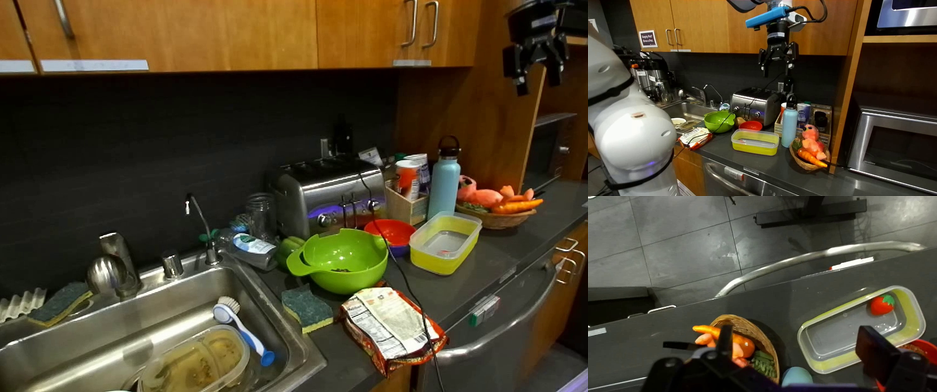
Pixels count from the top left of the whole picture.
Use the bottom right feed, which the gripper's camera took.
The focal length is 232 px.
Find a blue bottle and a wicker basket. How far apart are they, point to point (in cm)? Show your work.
Blue bottle: at (797, 376), depth ≈ 49.6 cm
Wicker basket: at (756, 335), depth ≈ 49.6 cm
Gap in the image plane ≈ 12.3 cm
Depth gap = 49.6 − 49.6 = 0.0 cm
Straight-line distance = √(gap in the image plane² + depth gap²) = √(12.3² + 0.0²) = 12.3 cm
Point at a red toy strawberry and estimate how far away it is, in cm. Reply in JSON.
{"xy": [880, 305], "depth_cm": 49.0}
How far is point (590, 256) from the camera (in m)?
1.407
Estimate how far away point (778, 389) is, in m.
0.086
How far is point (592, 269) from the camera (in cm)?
141.5
